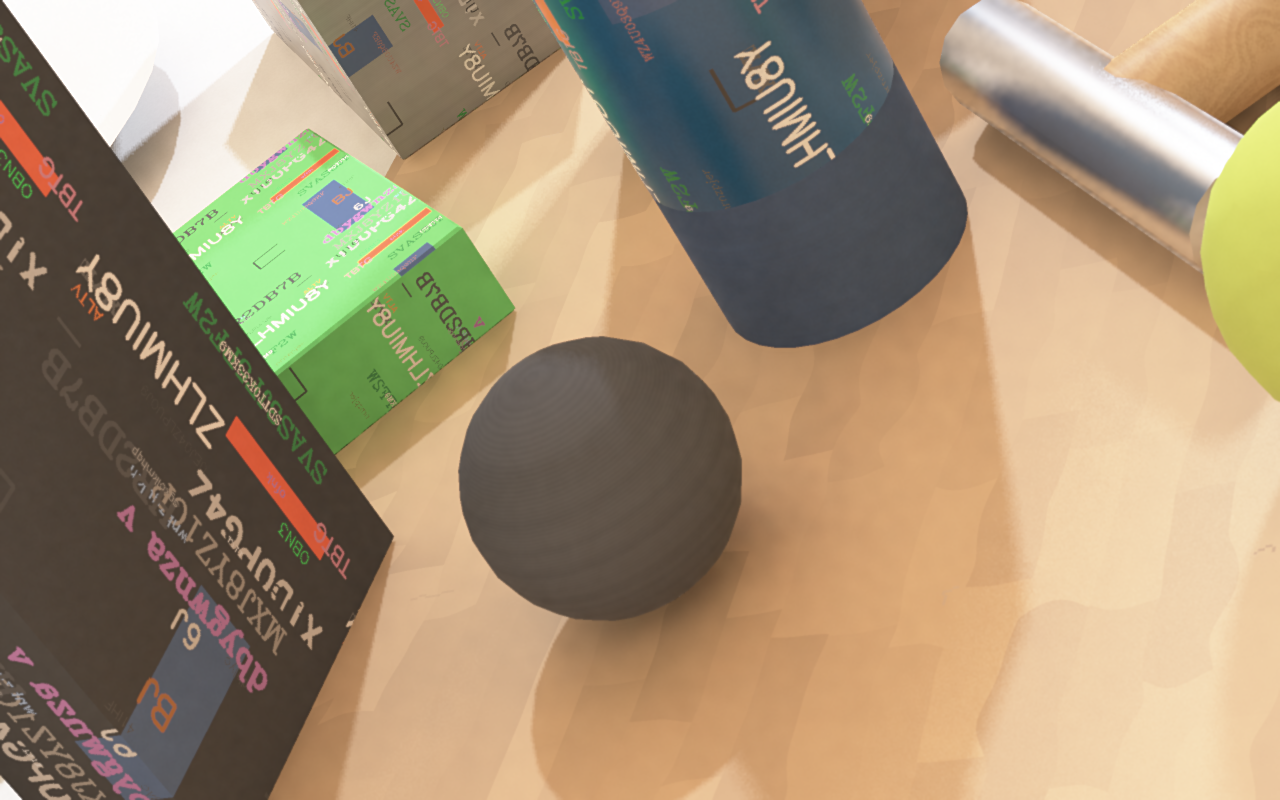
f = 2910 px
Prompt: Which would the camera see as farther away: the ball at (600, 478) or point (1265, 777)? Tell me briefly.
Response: I think the ball at (600, 478).

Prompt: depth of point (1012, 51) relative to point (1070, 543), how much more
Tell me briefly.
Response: Roughly 88 mm.

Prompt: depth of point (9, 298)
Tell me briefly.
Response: The depth is 562 mm.

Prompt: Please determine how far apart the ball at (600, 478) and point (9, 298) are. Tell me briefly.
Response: ~120 mm

